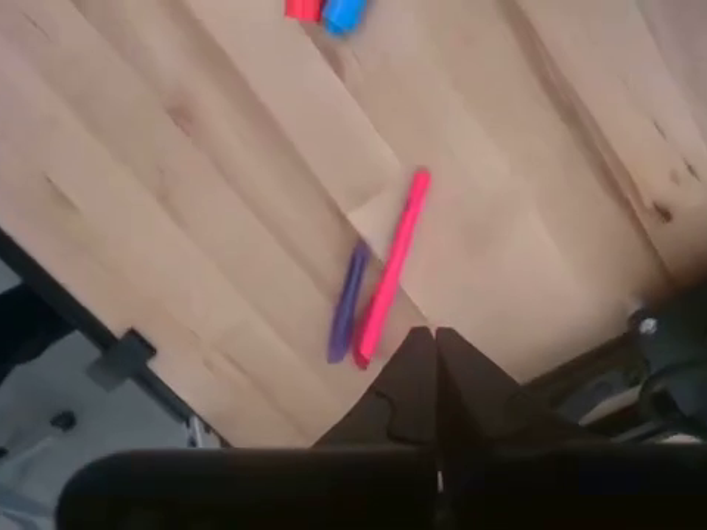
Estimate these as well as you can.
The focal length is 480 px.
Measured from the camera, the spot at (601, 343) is 12 inches away.
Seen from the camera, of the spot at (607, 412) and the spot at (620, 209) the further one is the spot at (607, 412).
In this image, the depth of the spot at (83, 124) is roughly 12 inches.
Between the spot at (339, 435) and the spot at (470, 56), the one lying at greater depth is the spot at (470, 56).
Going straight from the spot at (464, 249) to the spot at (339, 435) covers 10 inches.
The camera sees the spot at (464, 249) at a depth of 11 inches.
